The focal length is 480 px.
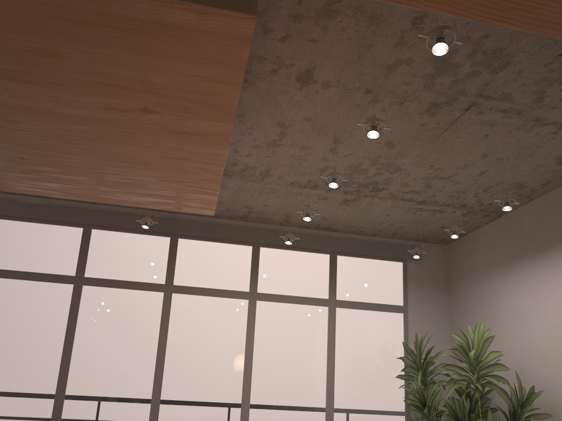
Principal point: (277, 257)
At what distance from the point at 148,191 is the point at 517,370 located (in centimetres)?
412

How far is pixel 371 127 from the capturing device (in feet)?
10.1

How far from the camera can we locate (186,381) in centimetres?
557

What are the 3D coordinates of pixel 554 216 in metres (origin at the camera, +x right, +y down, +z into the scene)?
(2.71, -0.40, 4.74)

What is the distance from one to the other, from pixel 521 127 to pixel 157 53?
297 centimetres

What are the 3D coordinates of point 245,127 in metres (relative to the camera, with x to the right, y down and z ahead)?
(-0.26, -1.06, 3.96)

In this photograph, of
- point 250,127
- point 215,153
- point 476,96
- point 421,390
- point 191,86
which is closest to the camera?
point 191,86

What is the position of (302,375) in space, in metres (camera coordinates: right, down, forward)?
(0.30, 1.43, 5.84)

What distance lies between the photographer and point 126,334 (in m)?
5.57

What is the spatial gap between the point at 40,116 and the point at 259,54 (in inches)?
54.4

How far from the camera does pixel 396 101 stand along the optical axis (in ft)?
11.5

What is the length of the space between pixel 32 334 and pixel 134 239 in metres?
1.54

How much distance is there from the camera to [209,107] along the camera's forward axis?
7.53 ft

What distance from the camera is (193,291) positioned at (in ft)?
19.1

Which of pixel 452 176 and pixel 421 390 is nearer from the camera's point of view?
pixel 452 176

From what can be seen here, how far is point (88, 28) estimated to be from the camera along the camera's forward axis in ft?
5.99

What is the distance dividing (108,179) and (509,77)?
271cm

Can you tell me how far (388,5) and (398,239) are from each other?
4201mm

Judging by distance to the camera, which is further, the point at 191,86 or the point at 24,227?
the point at 24,227

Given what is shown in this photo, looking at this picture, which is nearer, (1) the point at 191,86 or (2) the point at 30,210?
(1) the point at 191,86

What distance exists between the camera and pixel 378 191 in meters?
5.06

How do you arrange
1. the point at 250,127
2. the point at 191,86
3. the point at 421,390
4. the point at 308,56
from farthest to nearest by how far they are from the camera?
1. the point at 421,390
2. the point at 250,127
3. the point at 308,56
4. the point at 191,86

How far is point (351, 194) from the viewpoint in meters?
5.16
